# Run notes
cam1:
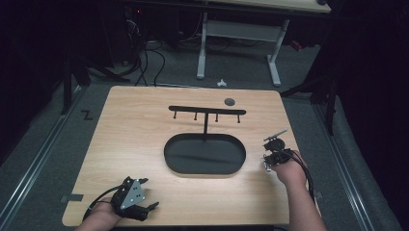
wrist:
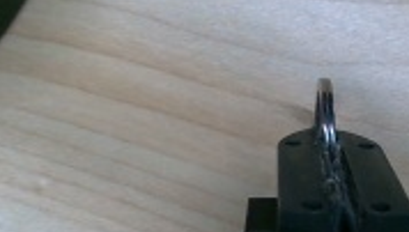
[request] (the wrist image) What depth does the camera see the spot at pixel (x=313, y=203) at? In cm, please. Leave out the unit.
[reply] 7.9
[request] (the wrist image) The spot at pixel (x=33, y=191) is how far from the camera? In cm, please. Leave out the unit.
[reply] 12.3
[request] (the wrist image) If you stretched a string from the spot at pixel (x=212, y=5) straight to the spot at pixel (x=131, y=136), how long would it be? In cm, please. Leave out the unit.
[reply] 3.7
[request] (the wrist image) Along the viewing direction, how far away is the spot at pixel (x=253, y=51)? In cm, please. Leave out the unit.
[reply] 12.4
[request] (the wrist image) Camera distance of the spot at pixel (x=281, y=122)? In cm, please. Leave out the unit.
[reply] 12.2
